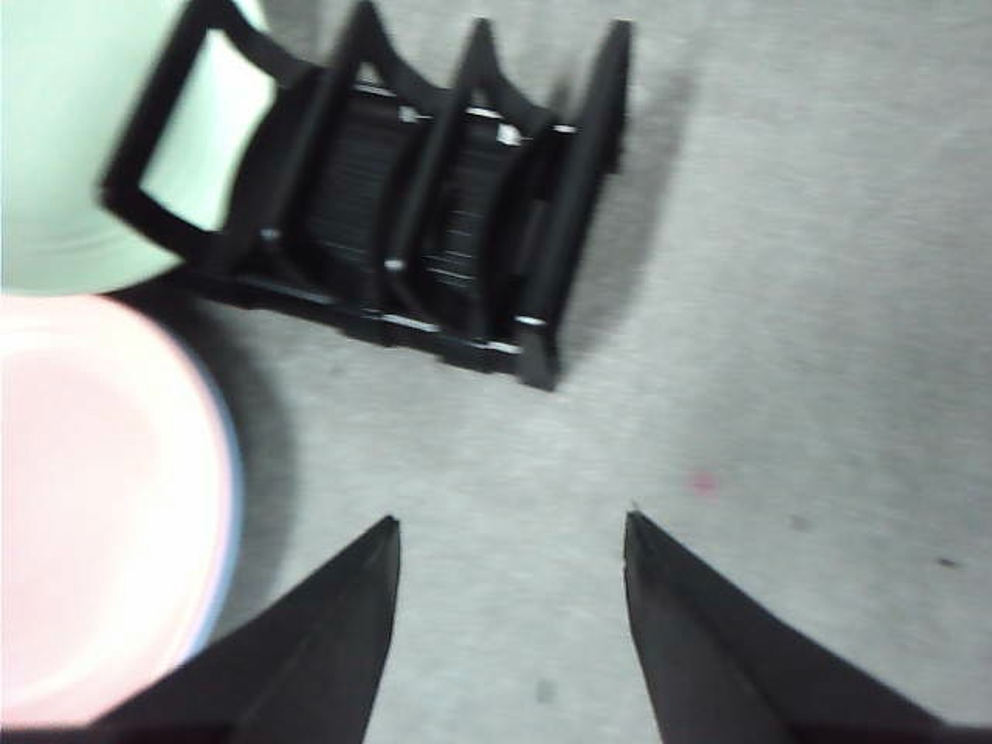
In the gripper frame, how far must I translate up or down so I'm aligned with the green plate seen at [78, 154], in m?
Answer: Up: 0.049 m
How much approach distance remains between the fingertips and the green plate seen at [78, 154], in m?
Answer: About 0.212 m
In which lateral direction, left or right, does the green plate seen at [78, 154] sit relative to the gripper?
Answer: Left
The pink plate seen at [93, 496], left or right of the fingertips, and how much, in m?
Answer: Left: 0.175 m
Measured only along the gripper's pointing direction, how far away from the fingertips is the pink plate seen at [93, 496], in m?
Answer: About 0.153 m
